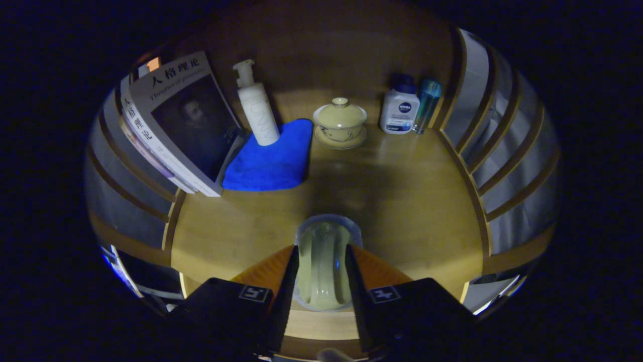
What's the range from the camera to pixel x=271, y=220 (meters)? 0.198
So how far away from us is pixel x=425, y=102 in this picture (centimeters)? 20.5
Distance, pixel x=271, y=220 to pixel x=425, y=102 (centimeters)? 32.6
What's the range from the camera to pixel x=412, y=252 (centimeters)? 15.8
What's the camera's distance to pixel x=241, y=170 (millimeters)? 223
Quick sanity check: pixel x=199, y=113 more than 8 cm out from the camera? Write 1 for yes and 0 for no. 1
